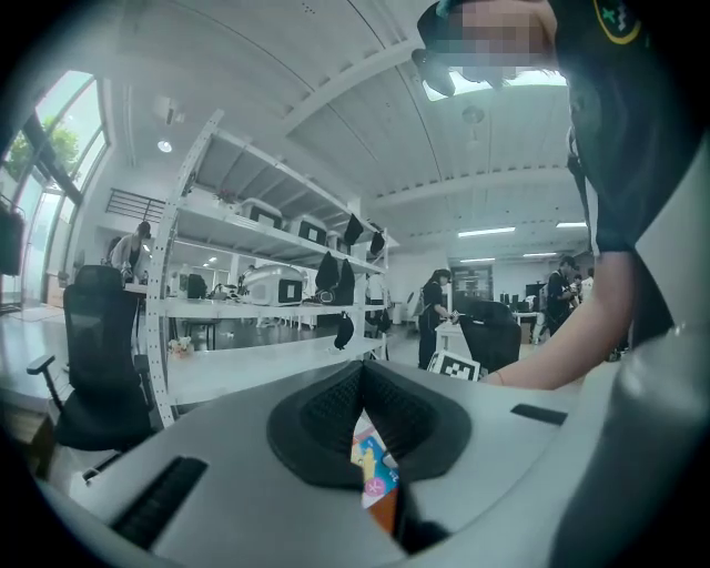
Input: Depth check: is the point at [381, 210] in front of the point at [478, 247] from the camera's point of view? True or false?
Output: True
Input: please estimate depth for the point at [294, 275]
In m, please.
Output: 1.04
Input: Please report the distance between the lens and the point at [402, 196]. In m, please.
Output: 2.57
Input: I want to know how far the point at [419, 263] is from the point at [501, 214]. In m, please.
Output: 2.70
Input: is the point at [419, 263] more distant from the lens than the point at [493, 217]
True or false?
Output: True
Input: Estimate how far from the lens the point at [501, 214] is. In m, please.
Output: 2.72
